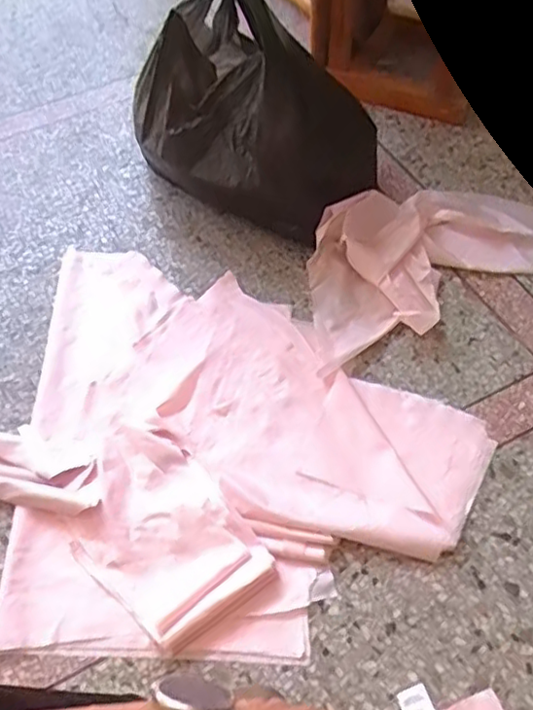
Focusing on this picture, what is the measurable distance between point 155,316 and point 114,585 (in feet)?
1.267

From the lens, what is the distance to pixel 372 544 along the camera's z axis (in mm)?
760

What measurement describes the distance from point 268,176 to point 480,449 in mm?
478

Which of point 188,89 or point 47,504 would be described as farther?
point 188,89

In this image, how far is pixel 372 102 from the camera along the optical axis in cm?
117.4

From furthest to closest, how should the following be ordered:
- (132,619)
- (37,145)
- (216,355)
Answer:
1. (37,145)
2. (216,355)
3. (132,619)

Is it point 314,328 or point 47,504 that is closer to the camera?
point 47,504

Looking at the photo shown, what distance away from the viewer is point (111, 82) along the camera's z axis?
4.151 feet

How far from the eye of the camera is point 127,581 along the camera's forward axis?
75.7 centimetres

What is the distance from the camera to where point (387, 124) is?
1.162m

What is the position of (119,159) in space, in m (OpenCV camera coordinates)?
(-0.266, -0.352, 1.152)

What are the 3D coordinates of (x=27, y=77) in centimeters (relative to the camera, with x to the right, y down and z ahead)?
(-48.1, -55.9, 128.0)

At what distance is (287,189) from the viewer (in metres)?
0.952

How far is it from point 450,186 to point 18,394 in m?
0.767

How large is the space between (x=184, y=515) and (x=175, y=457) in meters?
0.078

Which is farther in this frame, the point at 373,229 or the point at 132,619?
the point at 373,229

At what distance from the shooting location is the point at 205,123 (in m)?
0.930

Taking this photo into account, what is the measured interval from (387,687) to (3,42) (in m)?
1.410

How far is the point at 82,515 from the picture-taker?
789 millimetres

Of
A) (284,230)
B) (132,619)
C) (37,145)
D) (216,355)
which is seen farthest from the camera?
(37,145)

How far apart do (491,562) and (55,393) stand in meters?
0.602

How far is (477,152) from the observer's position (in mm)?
1120

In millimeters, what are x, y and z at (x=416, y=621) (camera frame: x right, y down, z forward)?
(167, 296, 721)
